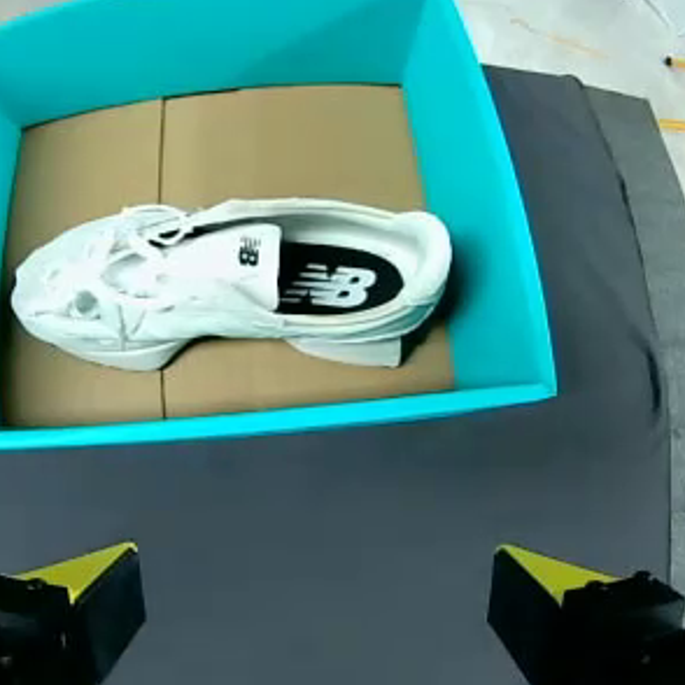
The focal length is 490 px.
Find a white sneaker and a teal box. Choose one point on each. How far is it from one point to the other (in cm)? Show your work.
White sneaker: at (336, 278), depth ~ 30.4 cm
Teal box: at (278, 24), depth ~ 29.5 cm
Offset in the image plane ~ 20.4 cm
Depth offset = 30.4 - 29.5 = 0.9 cm
Total distance = sqrt(offset in the image plane**2 + depth offset**2) = sqrt(20.4**2 + 0.9**2) = 20.4 cm
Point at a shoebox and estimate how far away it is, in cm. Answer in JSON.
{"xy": [294, 80], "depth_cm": 36.6}
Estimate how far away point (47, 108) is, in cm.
33.9
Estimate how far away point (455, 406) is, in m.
0.213
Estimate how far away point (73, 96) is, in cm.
33.4
